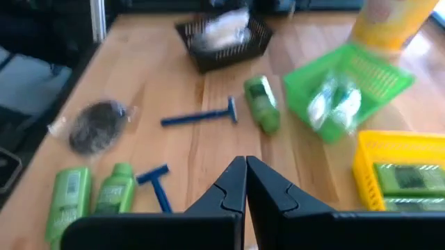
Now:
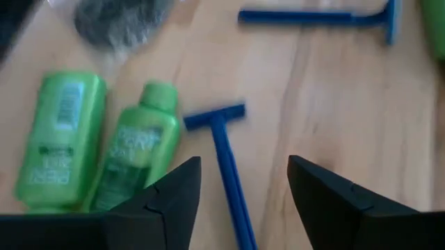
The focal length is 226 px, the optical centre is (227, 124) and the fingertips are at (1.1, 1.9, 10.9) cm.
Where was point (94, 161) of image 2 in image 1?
[88, 209]
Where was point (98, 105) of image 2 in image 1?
[88, 182]
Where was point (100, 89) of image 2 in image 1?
[88, 174]
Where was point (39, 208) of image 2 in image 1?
[55, 241]
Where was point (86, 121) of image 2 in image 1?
[83, 190]
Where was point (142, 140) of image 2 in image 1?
[115, 192]
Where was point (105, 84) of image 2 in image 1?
[91, 171]
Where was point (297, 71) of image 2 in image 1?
[194, 144]
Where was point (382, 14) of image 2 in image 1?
[228, 109]
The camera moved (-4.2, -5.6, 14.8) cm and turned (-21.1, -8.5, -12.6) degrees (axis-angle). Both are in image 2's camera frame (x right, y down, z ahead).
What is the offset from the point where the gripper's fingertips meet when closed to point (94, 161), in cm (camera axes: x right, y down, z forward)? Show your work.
Match in image 1: (88, 209)
Lens distortion: small
Without the rotation = (88, 209) rotated by (21.1, 8.5, 12.6) degrees = (131, 95)
Shift in y = 95 - 161 = -66 px
Pixels from centre = 95 - 124 = -29 px
Depth = (focal length × move down - pixels from centre × move ahead) / shift = (226 × (-5.6) - (-29) × 14.8) / (-66) = (-1265.6 - (-429.2)) / (-66) = -836.4 / (-66) = 12.7 cm
Right of the camera = (x - centre x) × depth / focal length = (94 - 227) × 12.7 / 226 = -7.5 cm
Down from the camera = (y - centre y) × depth / focal length = (161 - 124) × 12.7 / 226 = 2.1 cm
From the fingertips = (right, down, depth) - fingertips = (-7.5, 2.1, 12.7) - (1.1, 1.9, 10.9) = (-8.6, 0.2, 1.8) cm
Between the fingers? no
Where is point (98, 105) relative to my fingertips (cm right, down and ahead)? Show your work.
Match in image 1: (88, 182)
Lens distortion: small
Without the rotation = (88, 182) rotated by (21.1, 8.5, 12.6) degrees = (131, 71)
Shift in y = 71 - 105 = -34 px
Pixels from centre = 71 - 124 = -53 px
Depth = (focal length × move down - pixels from centre × move ahead) / shift = (226 × (-5.6) - (-53) × 14.8) / (-34) = (-1265.6 - (-784.4)) / (-34) = -481.2 / (-34) = 14.2 cm
Right of the camera = (x - centre x) × depth / focal length = (98 - 227) × 14.2 / 226 = -8.1 cm
Down from the camera = (y - centre y) × depth / focal length = (105 - 124) × 14.2 / 226 = -1.2 cm
From the fingertips = (right, down, depth) - fingertips = (-8.1, -1.2, 14.2) - (1.1, 1.9, 10.9) = (-9.2, -3.1, 3.3) cm
Between the fingers? no
